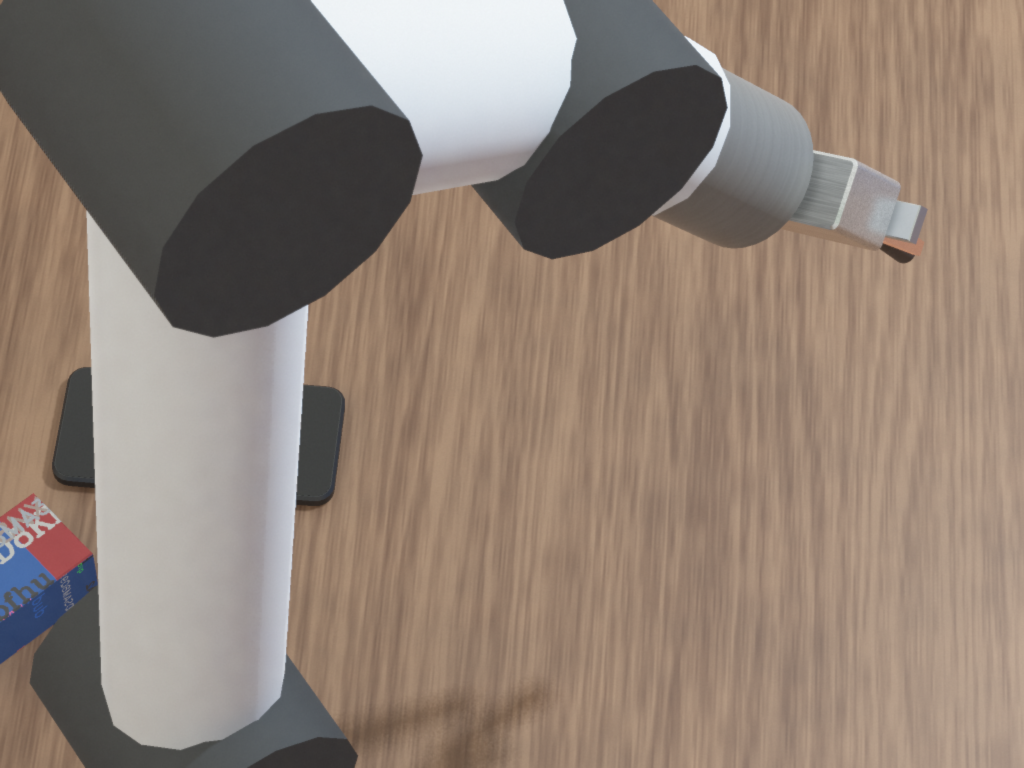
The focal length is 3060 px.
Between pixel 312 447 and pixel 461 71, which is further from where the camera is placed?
pixel 312 447

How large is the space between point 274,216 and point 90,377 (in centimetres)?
67.0

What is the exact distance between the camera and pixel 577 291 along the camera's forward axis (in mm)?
1626

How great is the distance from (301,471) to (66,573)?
13.8 centimetres

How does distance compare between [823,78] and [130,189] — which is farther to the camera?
[823,78]

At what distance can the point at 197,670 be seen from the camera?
1165 millimetres

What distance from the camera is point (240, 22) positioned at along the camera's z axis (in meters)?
0.916

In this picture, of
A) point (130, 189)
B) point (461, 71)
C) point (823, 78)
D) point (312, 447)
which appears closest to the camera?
point (130, 189)

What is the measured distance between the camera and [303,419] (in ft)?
5.140

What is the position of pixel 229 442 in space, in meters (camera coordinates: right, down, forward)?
(-0.096, 0.020, 1.043)

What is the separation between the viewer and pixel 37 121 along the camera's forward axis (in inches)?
37.21

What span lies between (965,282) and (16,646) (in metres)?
0.538

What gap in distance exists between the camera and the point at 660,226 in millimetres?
1651

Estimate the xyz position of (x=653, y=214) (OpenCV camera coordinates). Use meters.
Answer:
(0.055, -0.066, 1.191)

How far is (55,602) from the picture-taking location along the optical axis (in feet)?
4.894

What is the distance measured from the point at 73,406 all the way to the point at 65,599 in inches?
4.62

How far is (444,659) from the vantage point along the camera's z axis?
4.929 ft

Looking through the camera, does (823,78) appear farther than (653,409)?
Yes

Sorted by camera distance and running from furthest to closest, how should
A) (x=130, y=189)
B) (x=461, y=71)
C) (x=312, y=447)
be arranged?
1. (x=312, y=447)
2. (x=461, y=71)
3. (x=130, y=189)

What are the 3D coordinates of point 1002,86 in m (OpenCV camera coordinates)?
(0.275, -0.167, 1.712)

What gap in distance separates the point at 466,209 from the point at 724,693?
1.046ft

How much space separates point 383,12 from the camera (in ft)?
3.286

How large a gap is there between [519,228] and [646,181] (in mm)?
60
